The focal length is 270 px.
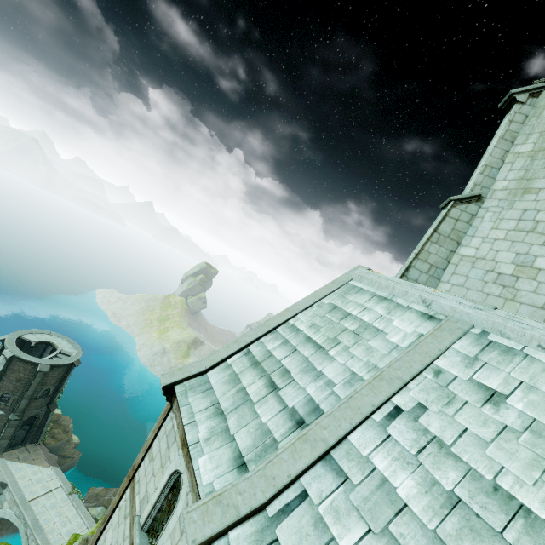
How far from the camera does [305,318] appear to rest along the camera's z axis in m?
8.55

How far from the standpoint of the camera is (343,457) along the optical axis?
472 cm

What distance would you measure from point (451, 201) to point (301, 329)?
6909 mm

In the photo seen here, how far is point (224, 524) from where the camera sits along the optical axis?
13.7 feet

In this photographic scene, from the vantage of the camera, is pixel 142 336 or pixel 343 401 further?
pixel 142 336

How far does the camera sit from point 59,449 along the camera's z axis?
1238 inches

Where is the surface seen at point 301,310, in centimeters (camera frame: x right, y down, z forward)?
(93, 124, 888)

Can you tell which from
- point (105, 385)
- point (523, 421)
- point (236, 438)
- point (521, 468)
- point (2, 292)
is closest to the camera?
point (521, 468)

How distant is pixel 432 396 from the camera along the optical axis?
202 inches

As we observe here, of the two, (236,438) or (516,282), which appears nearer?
(236,438)

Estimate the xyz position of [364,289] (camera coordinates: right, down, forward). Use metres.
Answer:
(2.97, 0.54, 8.85)

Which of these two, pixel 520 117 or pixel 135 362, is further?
pixel 135 362

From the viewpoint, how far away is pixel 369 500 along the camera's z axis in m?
4.11

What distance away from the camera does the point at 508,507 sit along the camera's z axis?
11.7 feet

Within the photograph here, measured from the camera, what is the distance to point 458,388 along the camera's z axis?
5.10 metres

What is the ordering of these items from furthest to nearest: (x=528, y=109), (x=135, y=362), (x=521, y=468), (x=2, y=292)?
(x=2, y=292), (x=135, y=362), (x=528, y=109), (x=521, y=468)

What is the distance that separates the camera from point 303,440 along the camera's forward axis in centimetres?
511

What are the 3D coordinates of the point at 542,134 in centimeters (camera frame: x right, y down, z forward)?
(867, -441, 874)

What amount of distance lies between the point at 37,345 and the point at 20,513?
15684 mm

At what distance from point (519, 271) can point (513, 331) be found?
3.12 meters

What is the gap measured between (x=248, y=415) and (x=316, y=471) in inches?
76.7

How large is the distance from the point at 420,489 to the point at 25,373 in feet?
116

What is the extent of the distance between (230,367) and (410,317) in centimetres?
505
